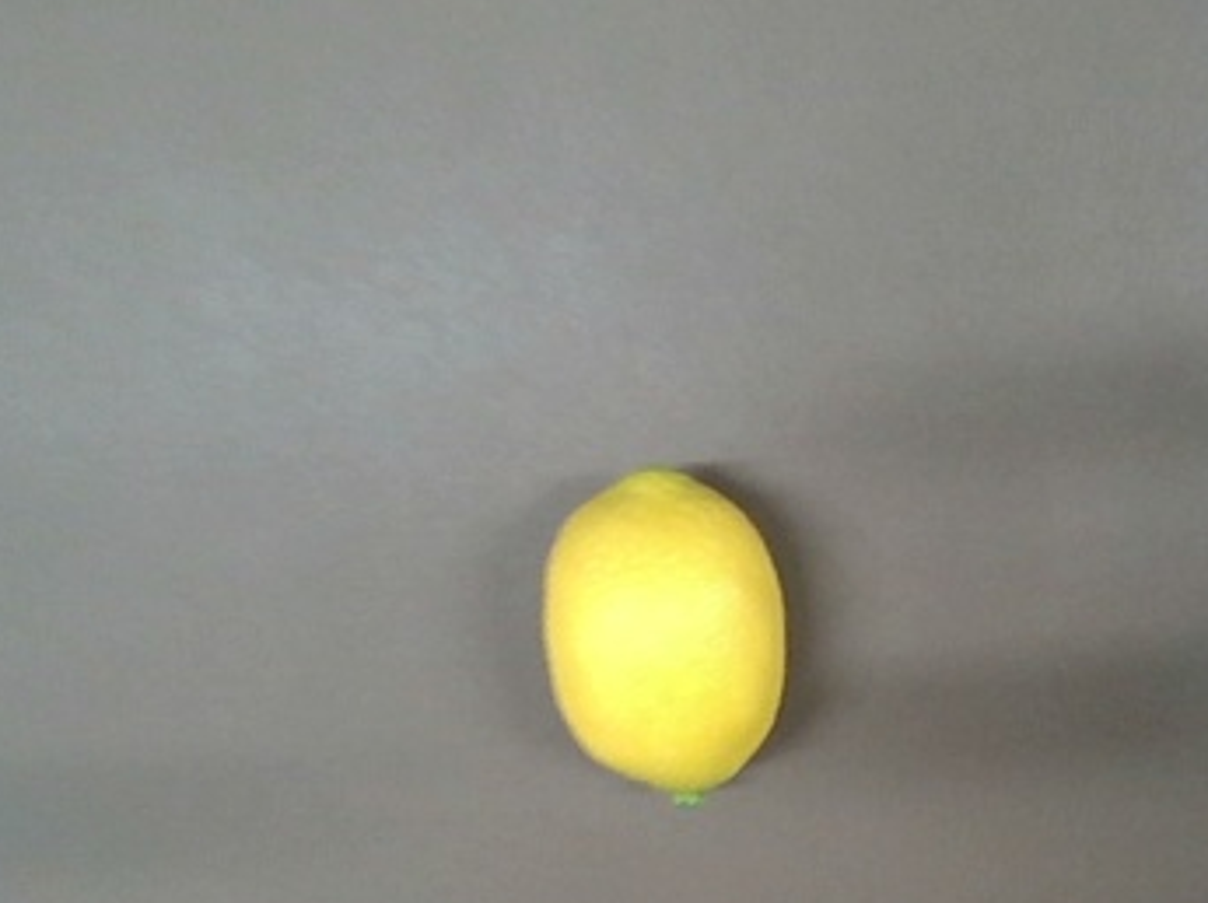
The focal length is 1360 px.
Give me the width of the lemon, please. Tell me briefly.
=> The breadth of the lemon is about 6.4 centimetres.
